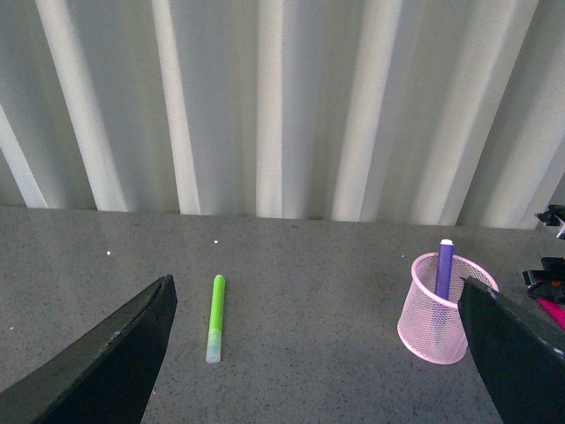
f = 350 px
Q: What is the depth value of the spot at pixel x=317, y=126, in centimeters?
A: 59.1 centimeters
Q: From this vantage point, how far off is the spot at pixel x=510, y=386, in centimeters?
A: 8.1 centimeters
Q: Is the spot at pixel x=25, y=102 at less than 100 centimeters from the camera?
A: yes
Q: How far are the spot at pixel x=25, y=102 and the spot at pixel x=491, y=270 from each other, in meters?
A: 0.795 meters
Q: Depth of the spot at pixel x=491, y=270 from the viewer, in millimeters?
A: 561 millimeters
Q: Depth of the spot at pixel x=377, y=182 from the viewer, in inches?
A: 24.8 inches
